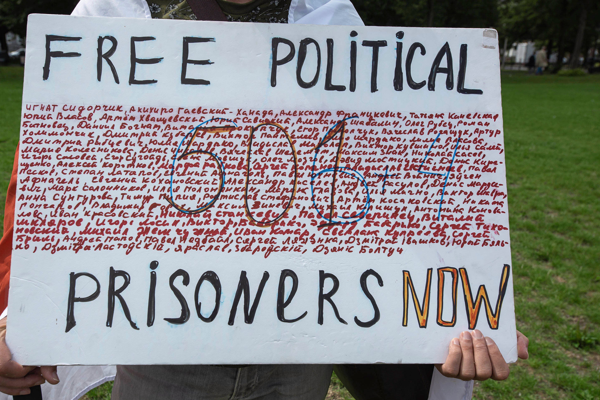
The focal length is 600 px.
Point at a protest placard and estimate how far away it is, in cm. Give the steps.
Position in the image: (258, 194)
Endpoints: (18, 194), (505, 194)
Apparent span = 505 - 18 = 487 px
Actual span ≈ 59.0 cm
Depth = focal length * actual span / apparent span = 600 * 59.0 / 487 = 72.7 cm
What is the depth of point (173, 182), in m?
0.718
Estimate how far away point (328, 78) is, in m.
0.740
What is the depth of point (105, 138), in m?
0.712
